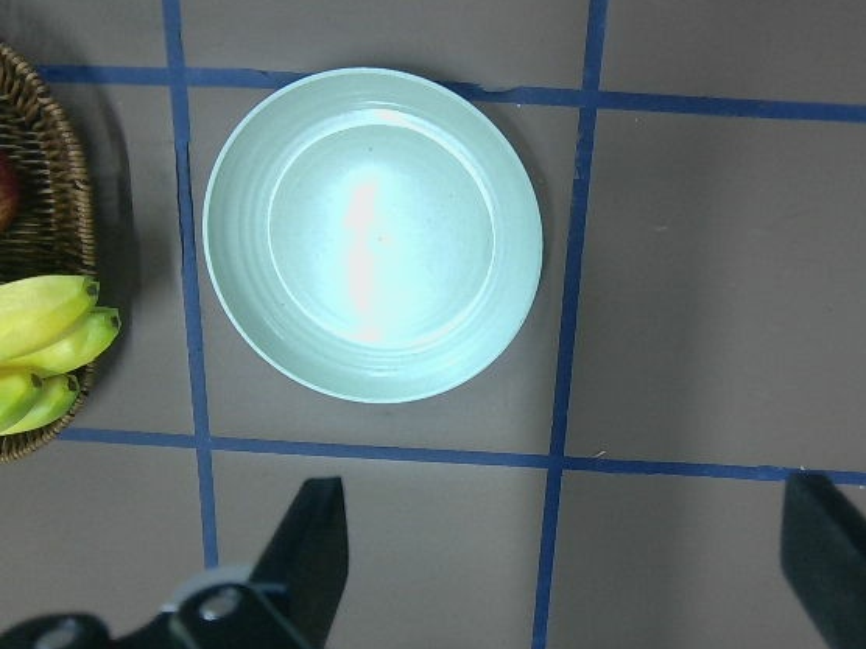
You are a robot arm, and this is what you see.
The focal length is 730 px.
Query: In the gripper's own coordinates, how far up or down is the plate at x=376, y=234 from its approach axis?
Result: up by 2.8 centimeters
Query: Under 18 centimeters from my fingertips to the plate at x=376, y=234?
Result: nope
